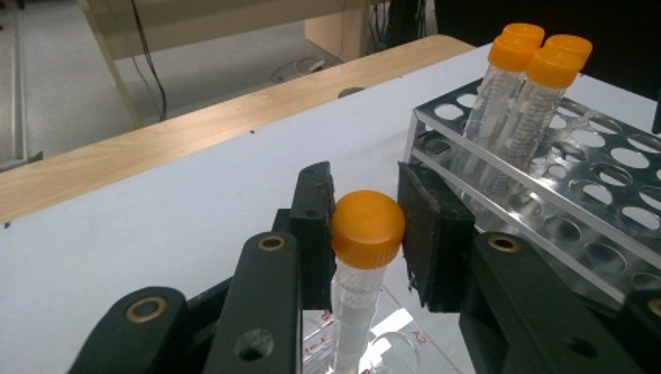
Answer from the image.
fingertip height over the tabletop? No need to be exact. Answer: About 0.12 metres
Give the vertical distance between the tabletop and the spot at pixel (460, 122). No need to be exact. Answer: About 0.07 metres
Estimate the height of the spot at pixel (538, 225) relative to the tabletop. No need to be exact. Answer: About 0.04 metres
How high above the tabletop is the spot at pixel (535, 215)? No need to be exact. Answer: About 0.05 metres
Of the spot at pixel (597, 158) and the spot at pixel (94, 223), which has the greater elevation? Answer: The spot at pixel (597, 158)
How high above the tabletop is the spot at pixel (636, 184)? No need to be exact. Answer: About 0.07 metres
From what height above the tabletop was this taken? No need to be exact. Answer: About 0.20 metres
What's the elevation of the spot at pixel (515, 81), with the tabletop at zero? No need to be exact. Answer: About 0.11 metres
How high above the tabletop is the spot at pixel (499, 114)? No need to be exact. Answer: About 0.09 metres
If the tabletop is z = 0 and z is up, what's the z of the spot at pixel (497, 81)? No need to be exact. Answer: About 0.11 metres
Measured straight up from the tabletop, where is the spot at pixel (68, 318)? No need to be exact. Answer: About 0.00 metres
